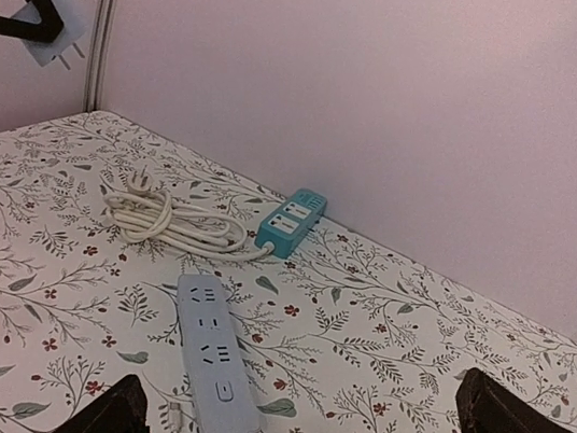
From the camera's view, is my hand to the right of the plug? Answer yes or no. Yes
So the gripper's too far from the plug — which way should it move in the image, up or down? Up
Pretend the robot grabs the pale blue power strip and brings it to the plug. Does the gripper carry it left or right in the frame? Left
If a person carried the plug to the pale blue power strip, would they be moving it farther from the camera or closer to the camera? Farther
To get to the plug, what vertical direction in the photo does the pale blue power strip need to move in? Up
